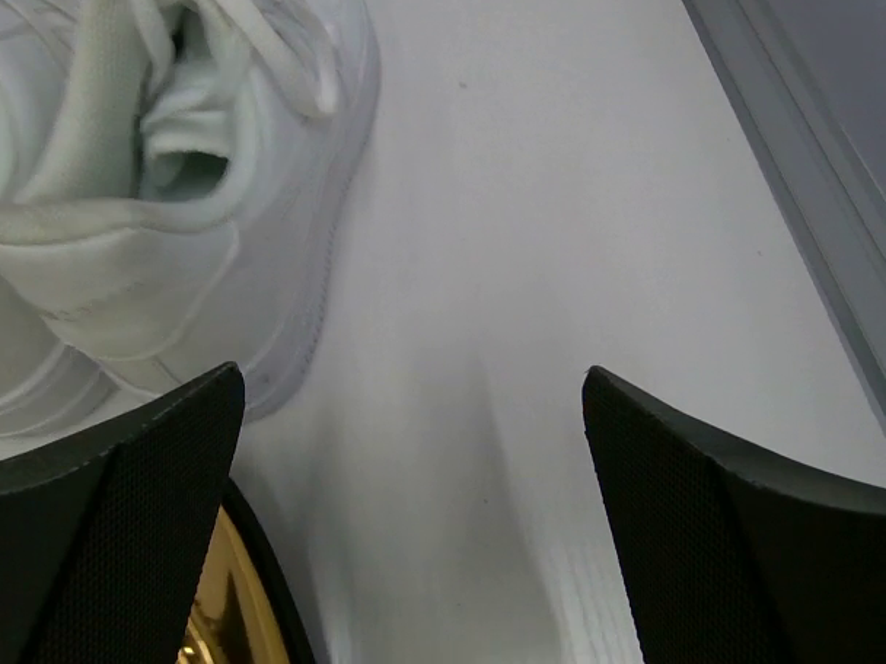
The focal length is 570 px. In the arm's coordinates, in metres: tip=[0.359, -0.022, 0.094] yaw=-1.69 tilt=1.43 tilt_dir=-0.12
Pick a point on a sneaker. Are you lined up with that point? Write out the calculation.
Sneaker: pixel (165, 240)
Where the gripper would land if lowered vertically: (419, 465)
Error right in the image ~ -0.058 m
Error up in the image ~ 0.023 m
Image right, in the arm's axes = (cos(yaw), sin(yaw)) = (cos(-1.69), sin(-1.69)) = (-0.119, -0.993)
Image up, in the arm's axes = (-sin(yaw), cos(yaw)) = (0.993, -0.119)
Move = error right * image right + error up * image up = -0.058 * (-0.119, -0.993) + 0.023 * (0.993, -0.119) = (0.030, 0.055) m
Target = tip + move = (0.359, -0.022) + (0.030, 0.055) = (0.389, 0.033) m
Length of the move = sqrt(0.030**2 + 0.055**2) = 0.063 m
Lined up (within 0.02 m)? 0.063 >= 0.02, so no
